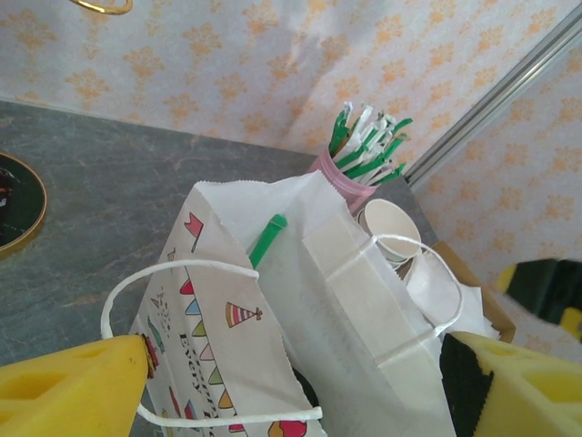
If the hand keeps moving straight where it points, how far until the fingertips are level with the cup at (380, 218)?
34 cm ahead.
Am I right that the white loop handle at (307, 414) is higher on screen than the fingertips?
No.
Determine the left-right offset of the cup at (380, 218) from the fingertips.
That's 11 cm right.
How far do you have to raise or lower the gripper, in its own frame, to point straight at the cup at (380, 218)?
You'd move 12 cm down.
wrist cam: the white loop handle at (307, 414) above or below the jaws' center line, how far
Jog 9 cm down.
